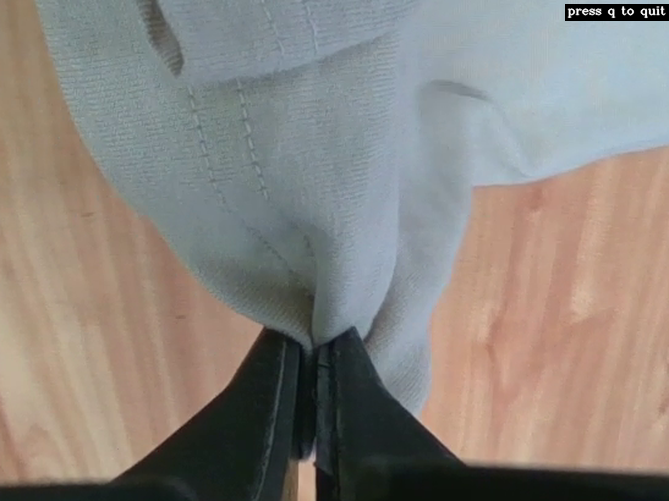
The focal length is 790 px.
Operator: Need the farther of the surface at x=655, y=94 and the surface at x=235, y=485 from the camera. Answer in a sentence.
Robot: I think the surface at x=655, y=94.
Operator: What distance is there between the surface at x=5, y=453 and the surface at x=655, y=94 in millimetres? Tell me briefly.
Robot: Looks like 252 mm.
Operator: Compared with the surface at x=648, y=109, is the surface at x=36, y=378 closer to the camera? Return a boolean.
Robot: True
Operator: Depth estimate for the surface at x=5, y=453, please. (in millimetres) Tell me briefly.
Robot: Looks like 234 mm.
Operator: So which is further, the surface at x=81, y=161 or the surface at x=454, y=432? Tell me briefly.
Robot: The surface at x=454, y=432, I'd say.
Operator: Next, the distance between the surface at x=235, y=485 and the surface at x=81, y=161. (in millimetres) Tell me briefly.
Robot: Estimated: 147 mm.
